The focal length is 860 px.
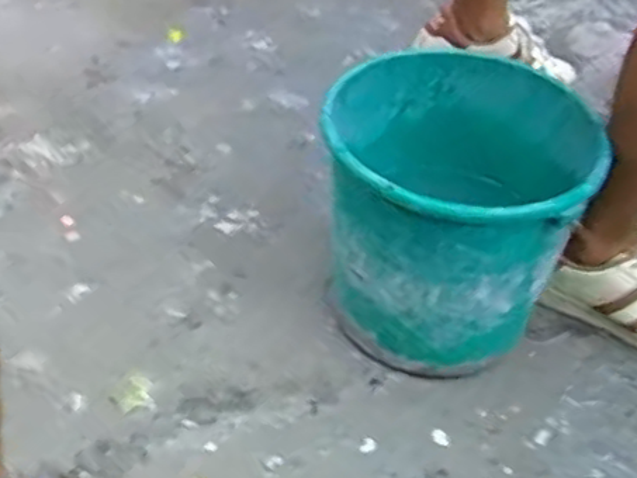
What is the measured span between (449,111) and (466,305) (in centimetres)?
24.0

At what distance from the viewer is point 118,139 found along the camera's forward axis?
122.2 centimetres

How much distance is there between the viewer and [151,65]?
1361 mm

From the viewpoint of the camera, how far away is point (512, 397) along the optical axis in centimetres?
90.8

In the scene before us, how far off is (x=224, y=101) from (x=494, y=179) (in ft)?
1.558

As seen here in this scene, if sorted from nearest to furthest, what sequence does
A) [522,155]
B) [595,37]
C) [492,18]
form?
[522,155] → [492,18] → [595,37]

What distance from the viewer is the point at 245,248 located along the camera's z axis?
105.9 cm

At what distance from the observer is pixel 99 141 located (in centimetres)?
121.6

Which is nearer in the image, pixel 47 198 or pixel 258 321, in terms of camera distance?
pixel 258 321

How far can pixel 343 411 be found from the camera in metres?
0.892

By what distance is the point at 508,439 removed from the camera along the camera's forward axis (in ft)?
2.858

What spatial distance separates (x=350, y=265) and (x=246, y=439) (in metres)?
0.204

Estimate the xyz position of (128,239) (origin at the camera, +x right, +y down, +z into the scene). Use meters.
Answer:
(-0.236, 0.001, 1.074)

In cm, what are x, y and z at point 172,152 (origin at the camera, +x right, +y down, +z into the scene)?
(-20.1, -11.9, 118.6)

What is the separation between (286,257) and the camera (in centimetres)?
106.1

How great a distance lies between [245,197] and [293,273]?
13.5 cm

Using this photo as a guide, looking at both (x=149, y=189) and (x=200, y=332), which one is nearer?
(x=200, y=332)

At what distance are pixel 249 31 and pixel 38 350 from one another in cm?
73.0

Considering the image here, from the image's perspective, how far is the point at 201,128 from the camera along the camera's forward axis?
1217mm

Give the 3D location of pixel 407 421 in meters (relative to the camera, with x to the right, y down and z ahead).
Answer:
(0.091, 0.188, 0.883)

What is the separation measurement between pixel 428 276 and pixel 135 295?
37.7 centimetres

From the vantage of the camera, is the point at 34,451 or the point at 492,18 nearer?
the point at 34,451

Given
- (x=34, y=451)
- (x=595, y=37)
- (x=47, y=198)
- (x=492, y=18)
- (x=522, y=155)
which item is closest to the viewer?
(x=34, y=451)
